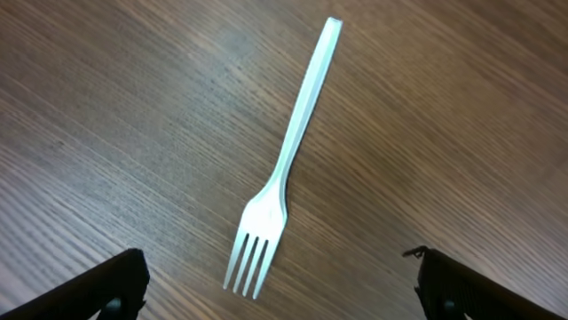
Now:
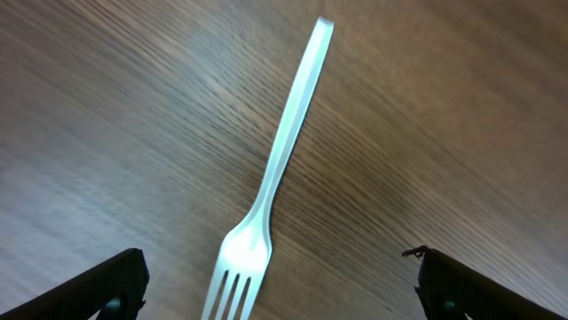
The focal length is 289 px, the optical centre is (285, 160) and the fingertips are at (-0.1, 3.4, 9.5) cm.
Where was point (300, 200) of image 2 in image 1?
[311, 175]
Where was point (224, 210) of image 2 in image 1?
[246, 182]
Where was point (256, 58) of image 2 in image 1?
[275, 50]
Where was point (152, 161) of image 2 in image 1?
[184, 138]
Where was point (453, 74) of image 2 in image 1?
[445, 63]
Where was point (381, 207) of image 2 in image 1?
[382, 181]
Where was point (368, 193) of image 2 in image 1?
[371, 168]
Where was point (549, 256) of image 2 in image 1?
[534, 226]
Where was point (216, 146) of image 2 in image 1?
[239, 125]
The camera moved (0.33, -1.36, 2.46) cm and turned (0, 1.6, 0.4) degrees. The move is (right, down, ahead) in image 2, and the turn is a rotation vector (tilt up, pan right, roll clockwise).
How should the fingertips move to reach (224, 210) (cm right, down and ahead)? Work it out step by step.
Match in image 1: (246, 182)
Lens distortion: small
Without the rotation = (246, 182) rotated by (0, -1.6, -0.4) degrees = (238, 182)
Parallax in y = 182 − 210 = -28 px
Pixels from centre = 182 − 160 = 22 px
Depth = (focal length × move down − pixels from centre × move ahead) / parallax = (289 × (-1.36) − 22 × 2.46) / (-28) = (-393.04 − 54.12) / (-28) = -447.16 / (-28) = 16.0 cm
Right of the camera = (x − centre x) × depth / focal length = (224 − 285) × 16.0 / 289 = -3.4 cm
Down from the camera = (y − centre y) × depth / focal length = (210 − 160) × 16.0 / 289 = 2.8 cm
From the fingertips = (right, down, depth) − fingertips = (-3.4, 2.8, 16.0) − (-0.1, 3.4, 9.5) = (-3.3, -0.6, 6.5) cm
Would closing now pinch that exact spot? no
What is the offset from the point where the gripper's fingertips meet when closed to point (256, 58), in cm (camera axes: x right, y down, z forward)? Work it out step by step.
Match in image 1: (275, 50)
Lens distortion: small
Without the rotation = (275, 50) rotated by (0, -1.6, -0.4) degrees = (266, 50)
Parallax in x = 266 − 256 = 10 px
Pixels from centre = 266 − 285 = -19 px
Depth = (focal length × move right − pixels from centre × move ahead) / parallax = (289 × 0.33 − (-19) × 2.46) / 10 = (95.37 − (-46.74)) / 10 = 142.11 / 10 = 14.2 cm
Right of the camera = (x − centre x) × depth / focal length = (256 − 285) × 14.2 / 289 = -1.4 cm
Down from the camera = (y − centre y) × depth / focal length = (58 − 160) × 14.2 / 289 = -5.0 cm
From the fingertips = (right, down, depth) − fingertips = (-1.4, -5.0, 14.2) − (-0.1, 3.4, 9.5) = (-1.3, -8.4, 4.7) cm
Would closing now pinch that exact spot? no
